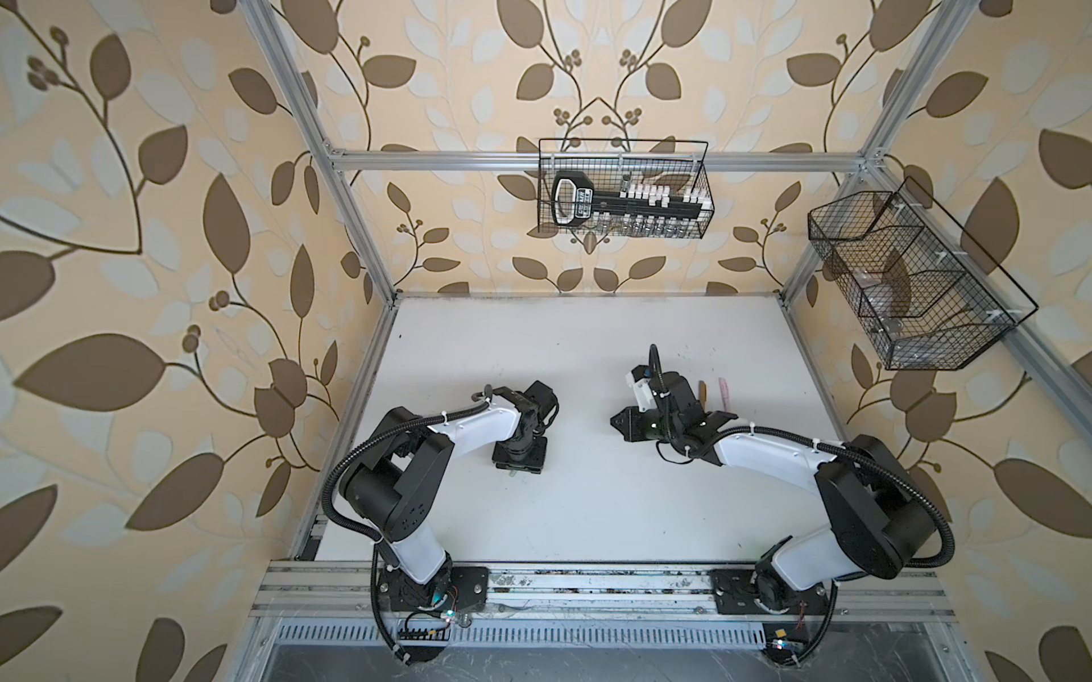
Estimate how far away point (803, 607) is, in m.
0.727
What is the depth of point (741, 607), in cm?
73.4
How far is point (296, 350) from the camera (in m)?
0.861
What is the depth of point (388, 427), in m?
0.496
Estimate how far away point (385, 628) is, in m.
0.716
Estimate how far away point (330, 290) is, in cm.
98.3
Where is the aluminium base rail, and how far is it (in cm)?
(550, 605), 74.0 cm
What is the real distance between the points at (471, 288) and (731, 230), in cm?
74.0
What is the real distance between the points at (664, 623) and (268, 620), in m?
0.685
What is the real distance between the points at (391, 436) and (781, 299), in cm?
116.2
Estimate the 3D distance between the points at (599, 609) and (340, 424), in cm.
72.2
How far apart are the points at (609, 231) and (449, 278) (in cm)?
53.6
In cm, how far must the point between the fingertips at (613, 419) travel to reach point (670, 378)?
21.1
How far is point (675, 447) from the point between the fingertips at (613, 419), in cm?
21.9
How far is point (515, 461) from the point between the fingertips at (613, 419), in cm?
23.0
